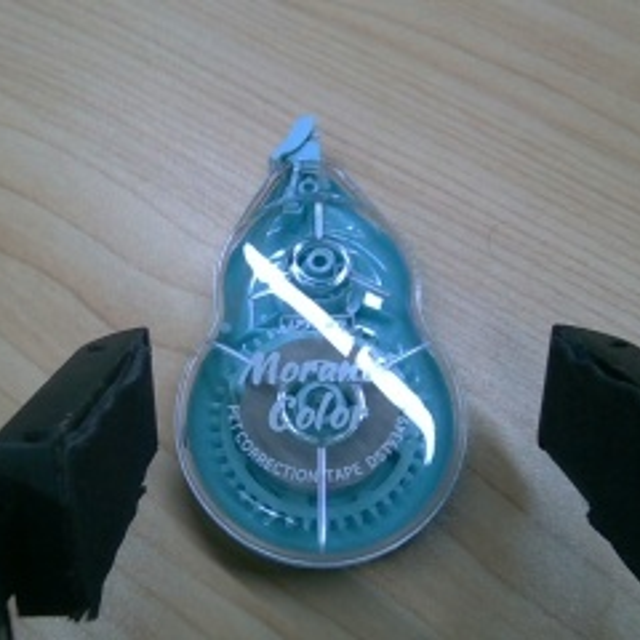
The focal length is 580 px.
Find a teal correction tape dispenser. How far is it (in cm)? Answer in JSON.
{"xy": [321, 428], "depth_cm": 9.9}
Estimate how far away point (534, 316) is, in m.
0.126
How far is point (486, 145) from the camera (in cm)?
14.6
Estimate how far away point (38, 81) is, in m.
0.154
